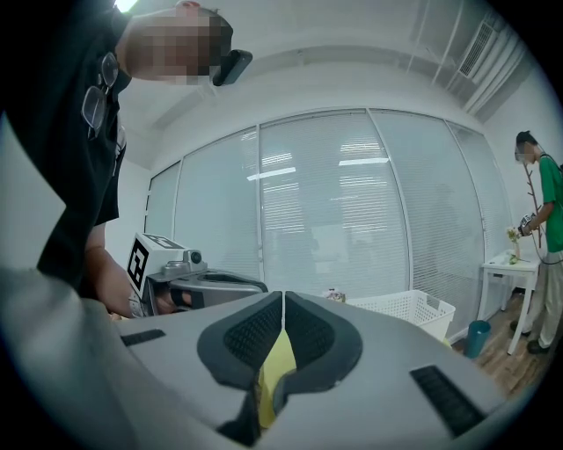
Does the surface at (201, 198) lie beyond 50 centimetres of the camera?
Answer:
yes
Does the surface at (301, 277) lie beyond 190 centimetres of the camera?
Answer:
no
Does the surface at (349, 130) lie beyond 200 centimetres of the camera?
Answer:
no
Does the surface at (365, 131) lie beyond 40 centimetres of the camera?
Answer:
yes
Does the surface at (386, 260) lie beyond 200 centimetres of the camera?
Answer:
no
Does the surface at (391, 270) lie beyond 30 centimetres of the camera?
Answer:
yes
